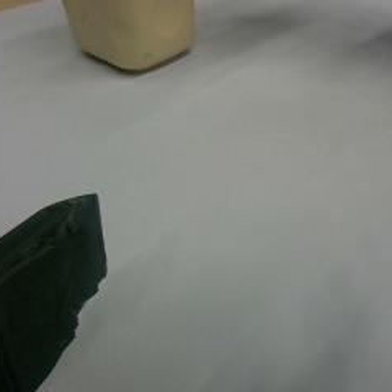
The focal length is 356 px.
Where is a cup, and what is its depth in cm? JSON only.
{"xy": [129, 30], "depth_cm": 25.5}
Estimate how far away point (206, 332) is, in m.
0.148
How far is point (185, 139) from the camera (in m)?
0.233
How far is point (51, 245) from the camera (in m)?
0.065
